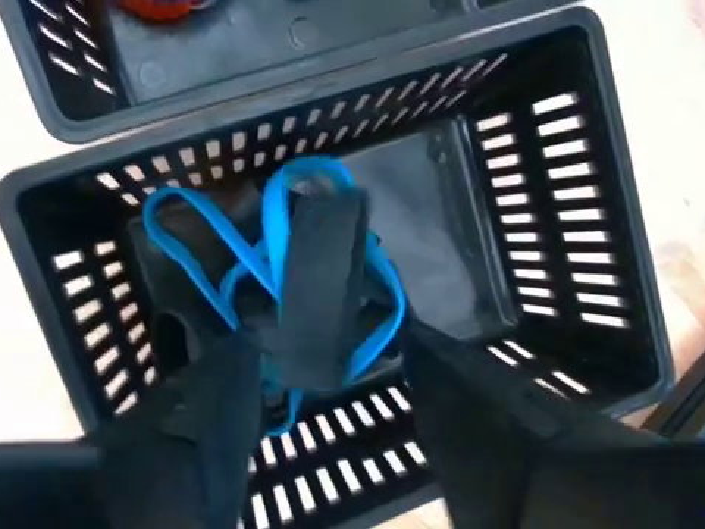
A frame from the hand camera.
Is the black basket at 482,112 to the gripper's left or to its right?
right
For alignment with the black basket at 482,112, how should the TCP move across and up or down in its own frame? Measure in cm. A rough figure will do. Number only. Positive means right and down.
(5, -5)
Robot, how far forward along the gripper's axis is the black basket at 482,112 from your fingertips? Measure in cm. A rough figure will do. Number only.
8
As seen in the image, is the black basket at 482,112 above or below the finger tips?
above
